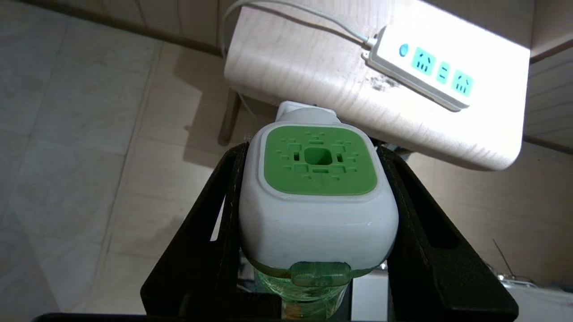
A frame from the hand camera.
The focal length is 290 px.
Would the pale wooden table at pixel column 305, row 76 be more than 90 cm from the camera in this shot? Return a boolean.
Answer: False
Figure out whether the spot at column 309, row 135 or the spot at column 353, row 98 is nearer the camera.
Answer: The spot at column 309, row 135.
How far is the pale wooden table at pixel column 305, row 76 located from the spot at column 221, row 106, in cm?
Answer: 77.3 cm.
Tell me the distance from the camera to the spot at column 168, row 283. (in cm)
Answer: 7.3 cm.
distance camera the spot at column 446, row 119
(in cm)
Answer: 42.3 cm.
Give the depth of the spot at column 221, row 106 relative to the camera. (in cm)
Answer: 109.8 cm.
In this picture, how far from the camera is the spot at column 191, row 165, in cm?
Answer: 106.8 cm.
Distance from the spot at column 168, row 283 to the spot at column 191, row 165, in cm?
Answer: 104.5 cm.
